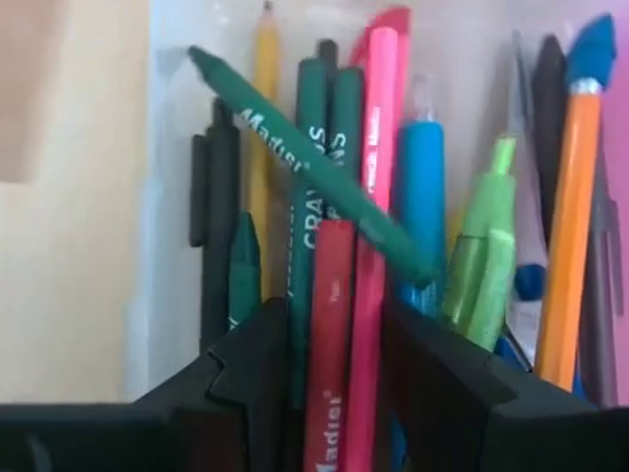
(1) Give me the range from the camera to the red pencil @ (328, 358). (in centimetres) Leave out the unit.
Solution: 9.9
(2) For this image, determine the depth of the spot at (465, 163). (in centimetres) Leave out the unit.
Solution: 13.6
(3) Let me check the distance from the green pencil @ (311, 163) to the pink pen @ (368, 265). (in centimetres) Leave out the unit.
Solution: 2.7
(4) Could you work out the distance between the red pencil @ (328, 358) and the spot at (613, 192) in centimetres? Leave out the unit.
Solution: 10.7
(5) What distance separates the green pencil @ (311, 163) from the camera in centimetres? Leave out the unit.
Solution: 10.1
